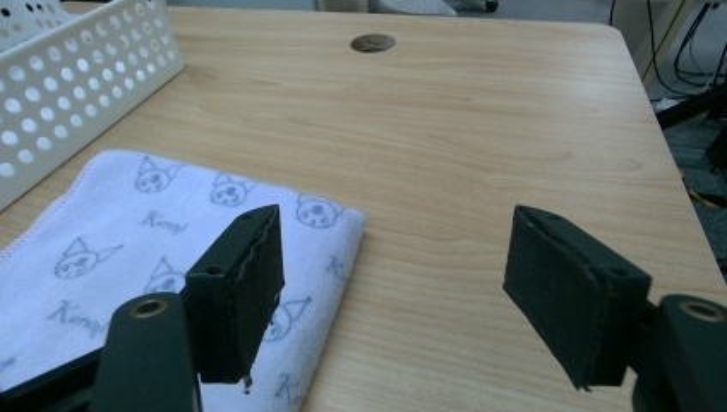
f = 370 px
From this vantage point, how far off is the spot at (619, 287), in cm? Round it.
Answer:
6 cm
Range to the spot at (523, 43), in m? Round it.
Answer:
0.38 m
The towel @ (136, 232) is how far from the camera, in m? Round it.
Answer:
0.19 m
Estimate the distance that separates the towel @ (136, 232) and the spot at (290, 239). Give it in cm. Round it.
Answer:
8 cm
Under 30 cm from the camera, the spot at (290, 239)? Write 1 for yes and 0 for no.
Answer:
1
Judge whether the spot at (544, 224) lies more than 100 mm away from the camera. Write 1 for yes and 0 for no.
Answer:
0
